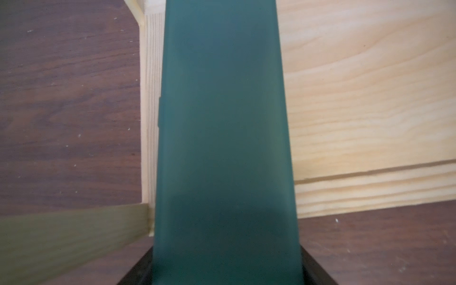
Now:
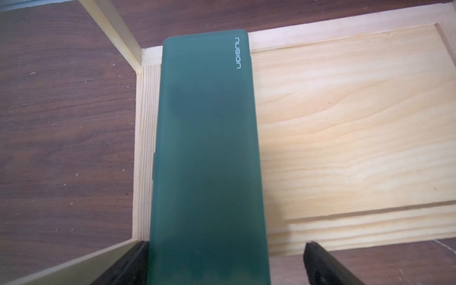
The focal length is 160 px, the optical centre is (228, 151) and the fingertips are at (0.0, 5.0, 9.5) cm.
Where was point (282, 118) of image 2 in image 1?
[308, 65]
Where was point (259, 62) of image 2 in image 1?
[280, 4]
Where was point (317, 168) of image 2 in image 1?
[352, 119]
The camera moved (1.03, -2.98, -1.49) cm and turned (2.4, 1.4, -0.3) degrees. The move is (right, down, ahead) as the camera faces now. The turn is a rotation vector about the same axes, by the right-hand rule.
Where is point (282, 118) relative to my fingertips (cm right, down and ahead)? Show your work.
Match in image 1: (308, 65)
Lens distortion: small
Without the rotation = (308, 65) rotated by (-2.4, -1.4, 0.3) degrees = (302, 75)
Parallax in y = 75 - 118 = -43 px
Pixels from centre = 75 - 151 = -76 px
Depth = (focal length · move down - pixels from centre · move ahead) / parallax = (160 · (-2.98) - (-76) · (-1.49)) / (-43) = (-476.8 - 113.24) / (-43) = -590.04 / (-43) = 13.7 cm
Right of the camera ≈ 4.6 cm
Down from the camera ≈ -2.6 cm
From the fingertips = (right, down, depth) - fingertips = (4.6, -2.6, 13.7) - (0.0, 5.0, 9.5) = (4.6, -7.6, 4.2) cm
Between the fingers? no
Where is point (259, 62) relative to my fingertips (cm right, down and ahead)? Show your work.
Match in image 1: (280, 4)
Lens distortion: small
Without the rotation = (280, 4) rotated by (-2.4, -1.4, 0.3) degrees = (275, 17)
Parallax in y = 17 - 62 = -45 px
Pixels from centre = 17 - 151 = -134 px
Depth = (focal length · move down - pixels from centre · move ahead) / parallax = (160 · (-2.98) - (-134) · (-1.49)) / (-45) = (-476.8 - 199.66) / (-45) = -676.46 / (-45) = 15.0 cm
Right of the camera ≈ 2.9 cm
Down from the camera ≈ -7.8 cm
From the fingertips = (right, down, depth) - fingertips = (2.9, -7.8, 15.0) - (0.0, 5.0, 9.5) = (2.9, -12.8, 5.5) cm
Between the fingers? no
